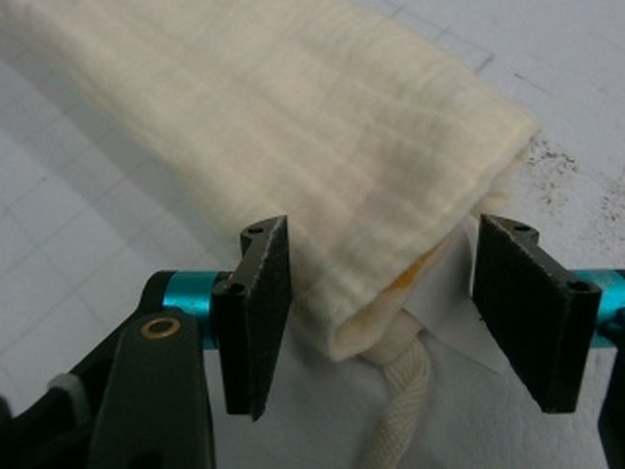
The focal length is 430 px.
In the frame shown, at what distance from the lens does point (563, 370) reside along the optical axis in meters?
0.061

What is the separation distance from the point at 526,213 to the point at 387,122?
50mm

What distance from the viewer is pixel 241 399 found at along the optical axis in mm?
66

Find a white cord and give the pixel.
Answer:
[401, 389]

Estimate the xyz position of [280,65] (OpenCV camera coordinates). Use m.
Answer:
(-0.008, -0.043, 0.109)

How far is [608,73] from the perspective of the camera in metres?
0.131

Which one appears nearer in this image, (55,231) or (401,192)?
(401,192)

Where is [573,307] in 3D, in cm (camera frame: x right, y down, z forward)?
(3.8, 1.1, 6.0)

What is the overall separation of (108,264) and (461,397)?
3.90 inches

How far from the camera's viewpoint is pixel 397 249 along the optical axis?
0.272ft

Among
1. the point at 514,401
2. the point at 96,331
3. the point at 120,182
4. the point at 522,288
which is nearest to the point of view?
the point at 522,288

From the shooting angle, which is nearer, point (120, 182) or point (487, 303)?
point (487, 303)

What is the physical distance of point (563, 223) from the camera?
110 mm

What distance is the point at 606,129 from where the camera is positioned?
0.122 m

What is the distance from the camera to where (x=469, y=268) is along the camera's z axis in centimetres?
9.3

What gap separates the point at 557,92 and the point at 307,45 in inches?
3.23

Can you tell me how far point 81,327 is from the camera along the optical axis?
0.375ft
